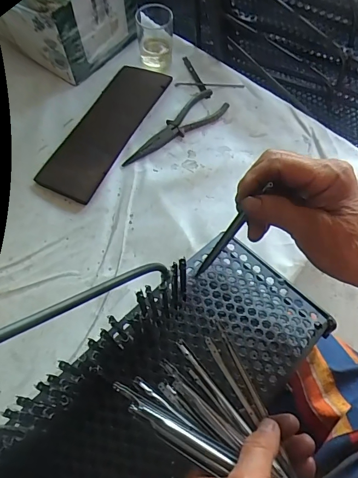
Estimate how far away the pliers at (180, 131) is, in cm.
56.9
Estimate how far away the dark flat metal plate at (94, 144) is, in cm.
56.4
